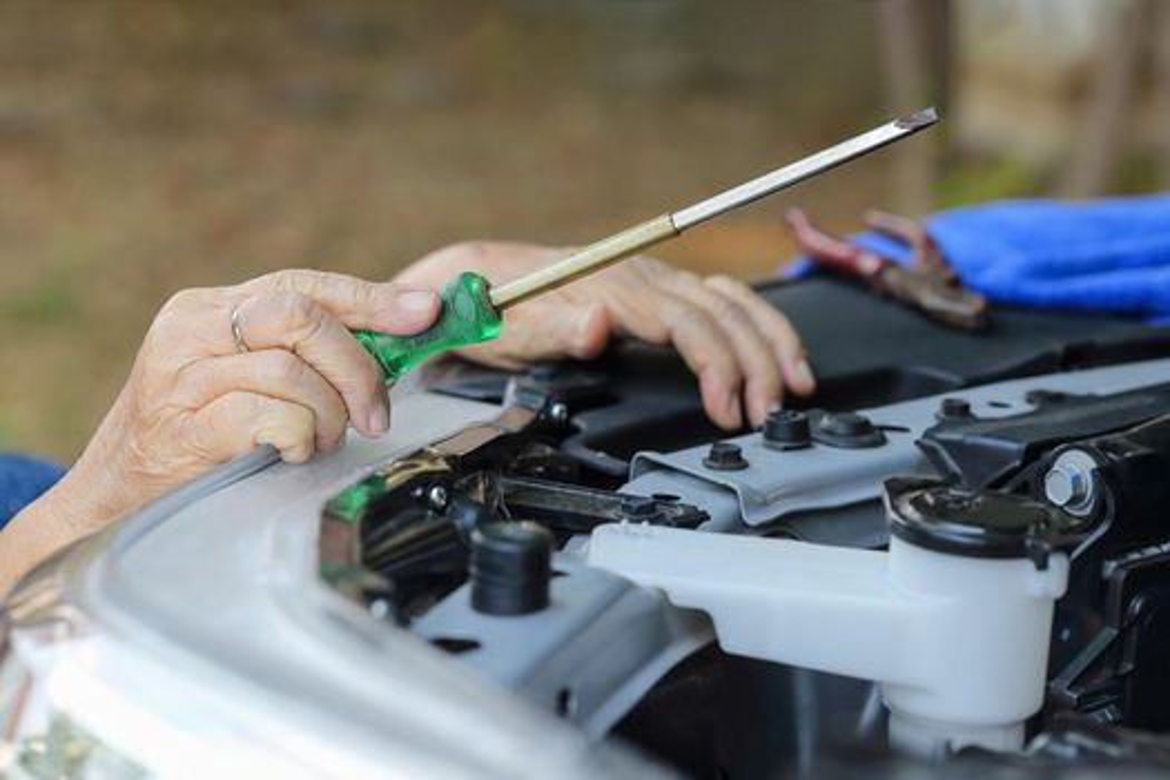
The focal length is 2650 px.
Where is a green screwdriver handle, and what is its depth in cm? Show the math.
Position in the image: (444, 333)
Edges: (375, 359), (491, 301)
Apparent size = √((491 - 375)² + (359 - 301)²) = 130 px
Physical size ≈ 4.3 cm
Distance = focal length × physical size / apparent size = 2650 × 4.3 / 130 = 87.7 cm
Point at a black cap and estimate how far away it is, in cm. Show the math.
Position in the image: (975, 522)
Edges: (888, 507), (1073, 538)
Apparent size = √((1073 - 888)² + (538 - 507)²) = 188 px
Physical size ≈ 5.4 cm
Distance = focal length × physical size / apparent size = 2650 × 5.4 / 188 = 76.1 cm
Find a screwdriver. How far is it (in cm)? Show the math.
Position in the image: (489, 301)
Edges: (373, 355), (934, 114)
Apparent size = √((934 - 373)² + (355 - 114)²) = 611 px
Physical size ≈ 20.3 cm
Distance = focal length × physical size / apparent size = 2650 × 20.3 / 611 = 88.0 cm
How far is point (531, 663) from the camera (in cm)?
74.0
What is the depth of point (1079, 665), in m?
0.864
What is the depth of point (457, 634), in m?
0.753
